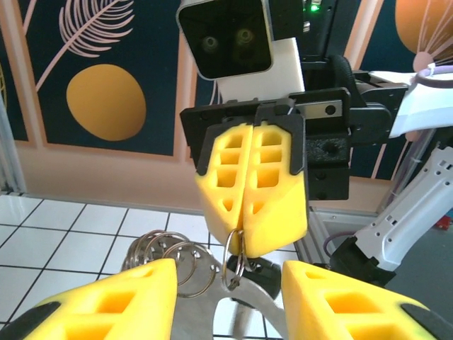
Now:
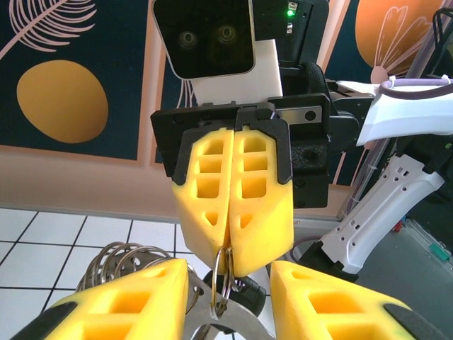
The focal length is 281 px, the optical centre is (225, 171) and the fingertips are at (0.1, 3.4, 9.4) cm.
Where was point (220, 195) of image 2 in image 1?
[236, 184]
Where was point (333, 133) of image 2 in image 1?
[362, 125]
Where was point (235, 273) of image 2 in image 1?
[247, 253]
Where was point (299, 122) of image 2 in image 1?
[319, 116]
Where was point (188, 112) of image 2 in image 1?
[213, 110]
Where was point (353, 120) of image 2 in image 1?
[384, 112]
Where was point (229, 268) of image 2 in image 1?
[242, 249]
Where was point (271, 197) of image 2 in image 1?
[282, 187]
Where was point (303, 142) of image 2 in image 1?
[323, 135]
